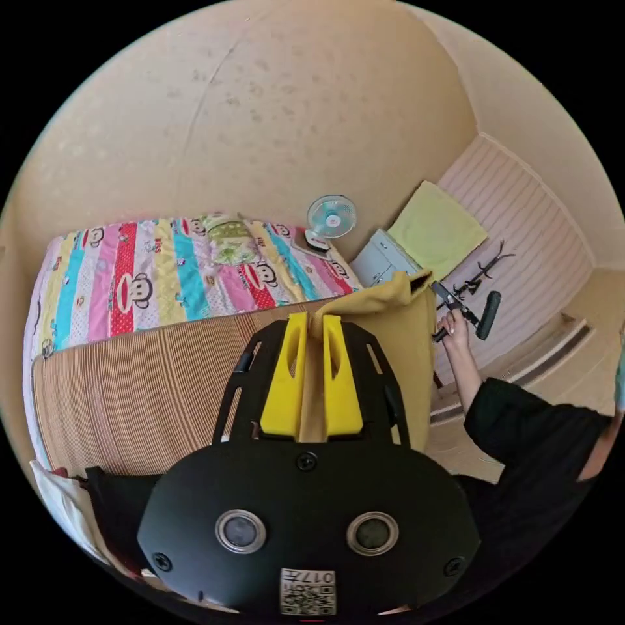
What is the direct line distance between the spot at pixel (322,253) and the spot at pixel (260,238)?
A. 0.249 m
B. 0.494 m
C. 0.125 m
B. 0.494 m
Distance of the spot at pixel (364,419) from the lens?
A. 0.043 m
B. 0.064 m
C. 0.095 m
B. 0.064 m
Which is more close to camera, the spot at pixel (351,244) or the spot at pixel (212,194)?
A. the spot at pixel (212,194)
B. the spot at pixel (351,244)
A. the spot at pixel (212,194)
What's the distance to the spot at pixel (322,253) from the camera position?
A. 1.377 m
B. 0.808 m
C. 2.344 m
A. 1.377 m
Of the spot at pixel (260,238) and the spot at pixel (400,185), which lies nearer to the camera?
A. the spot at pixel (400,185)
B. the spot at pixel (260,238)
B. the spot at pixel (260,238)
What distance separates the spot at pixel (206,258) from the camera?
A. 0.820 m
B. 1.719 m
A. 0.820 m
